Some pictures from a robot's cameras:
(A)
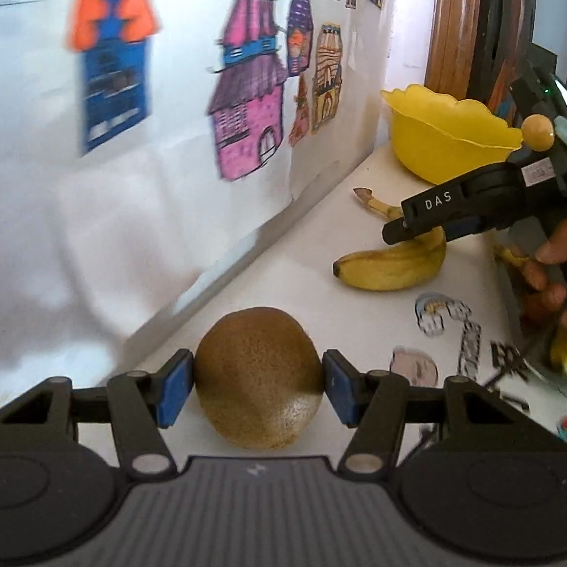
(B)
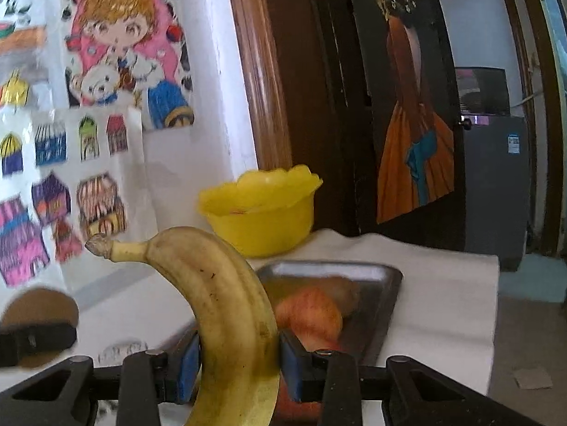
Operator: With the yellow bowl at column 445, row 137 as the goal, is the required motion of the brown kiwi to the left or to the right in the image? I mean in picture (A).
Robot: Right.
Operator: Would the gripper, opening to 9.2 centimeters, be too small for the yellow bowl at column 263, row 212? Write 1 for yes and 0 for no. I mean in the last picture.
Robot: 1
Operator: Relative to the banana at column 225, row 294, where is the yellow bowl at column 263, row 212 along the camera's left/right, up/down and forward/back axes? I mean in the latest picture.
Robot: Right 3.8 centimeters, up 7.6 centimeters, forward 35.7 centimeters.
